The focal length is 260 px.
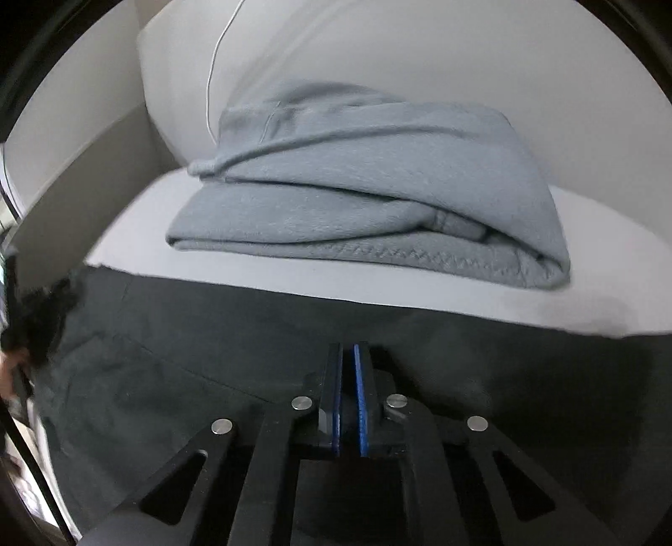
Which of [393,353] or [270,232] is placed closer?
[393,353]

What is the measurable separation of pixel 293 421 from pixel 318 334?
79mm

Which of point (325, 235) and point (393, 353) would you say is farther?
point (325, 235)

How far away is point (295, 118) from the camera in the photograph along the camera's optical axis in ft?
0.640

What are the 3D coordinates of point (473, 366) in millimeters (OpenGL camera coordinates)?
(71, -45, -123)

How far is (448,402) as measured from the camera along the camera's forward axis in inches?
4.41

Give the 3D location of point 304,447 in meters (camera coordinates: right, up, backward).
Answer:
(-0.011, -0.045, -0.060)

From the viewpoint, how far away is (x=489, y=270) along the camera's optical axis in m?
0.158

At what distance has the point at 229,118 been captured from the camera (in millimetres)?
210

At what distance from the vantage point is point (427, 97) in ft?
0.761

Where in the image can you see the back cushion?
(420, 54)

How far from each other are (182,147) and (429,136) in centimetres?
52.7

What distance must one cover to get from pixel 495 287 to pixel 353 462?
0.140m

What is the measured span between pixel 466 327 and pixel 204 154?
1.762 ft

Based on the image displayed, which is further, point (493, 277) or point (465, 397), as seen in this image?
point (493, 277)

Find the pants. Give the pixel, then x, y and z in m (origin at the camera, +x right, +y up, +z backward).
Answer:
[210, 357], at (-0.081, -0.045, -0.139)

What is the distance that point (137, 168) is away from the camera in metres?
0.417

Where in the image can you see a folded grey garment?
(369, 197)

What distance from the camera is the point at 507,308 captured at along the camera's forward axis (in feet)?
0.480

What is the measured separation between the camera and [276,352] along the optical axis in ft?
0.454
